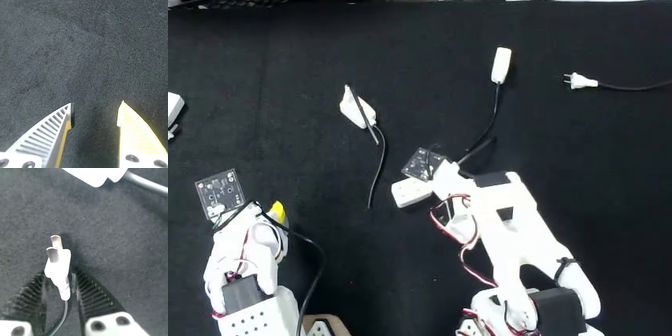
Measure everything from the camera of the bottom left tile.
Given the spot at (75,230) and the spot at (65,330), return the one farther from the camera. the spot at (65,330)
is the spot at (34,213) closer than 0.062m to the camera nope
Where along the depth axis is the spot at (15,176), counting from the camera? 0.090m
